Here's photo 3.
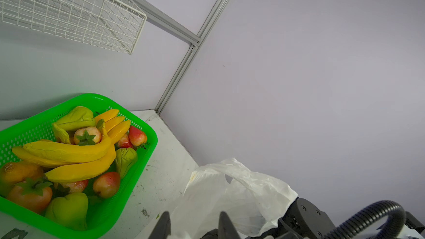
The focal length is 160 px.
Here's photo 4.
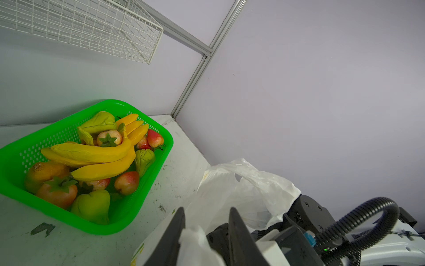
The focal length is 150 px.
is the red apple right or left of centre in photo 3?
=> left
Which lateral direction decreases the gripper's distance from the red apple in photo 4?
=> left
